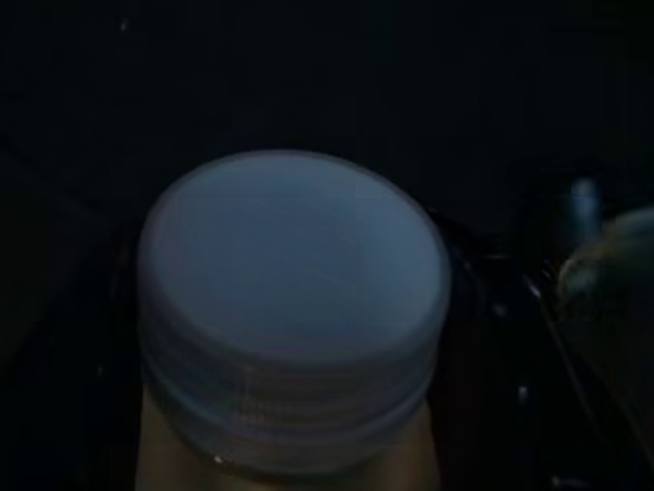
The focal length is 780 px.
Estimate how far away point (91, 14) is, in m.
0.55
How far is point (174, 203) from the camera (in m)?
0.09
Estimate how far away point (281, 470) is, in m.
0.08
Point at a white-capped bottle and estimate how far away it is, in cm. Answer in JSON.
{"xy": [293, 320], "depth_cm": 7.7}
